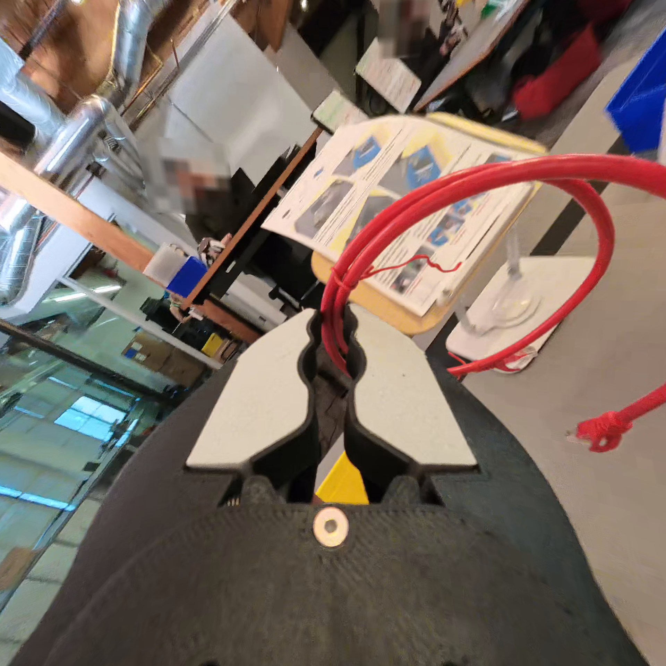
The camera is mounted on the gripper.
> What's the camera's distance to the surface at <273, 429>? Answer in meters. Reply in plain English.
Measured from the camera, the surface at <273, 429> is 0.07 m away.
> From the camera, how far is the surface at <515, 74>? Answer in meters. Reply in plain English.
In camera coordinates, the surface at <515, 74> has a depth of 2.17 m.
> How much distance separates the camera from the surface at <580, 329>? Answer in meters. Reply in plain English.
In camera coordinates, the surface at <580, 329> has a depth of 0.40 m.
